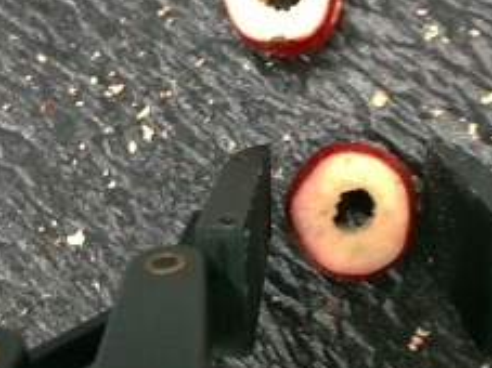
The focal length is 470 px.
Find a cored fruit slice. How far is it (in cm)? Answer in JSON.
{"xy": [352, 211], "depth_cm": 10.7}
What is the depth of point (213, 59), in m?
0.13
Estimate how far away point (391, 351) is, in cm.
11.7
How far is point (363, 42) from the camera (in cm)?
12.3
